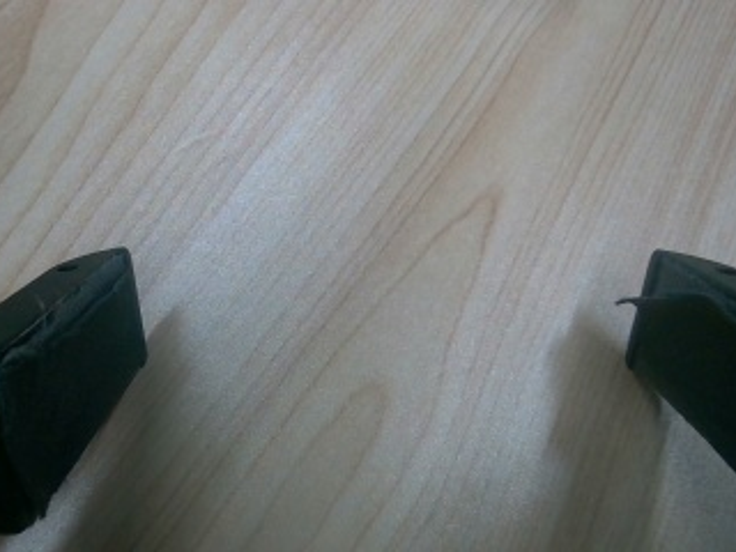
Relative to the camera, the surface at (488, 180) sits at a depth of 4.5 in.
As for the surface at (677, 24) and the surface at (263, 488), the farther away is the surface at (677, 24).
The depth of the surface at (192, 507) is 3.3 in.
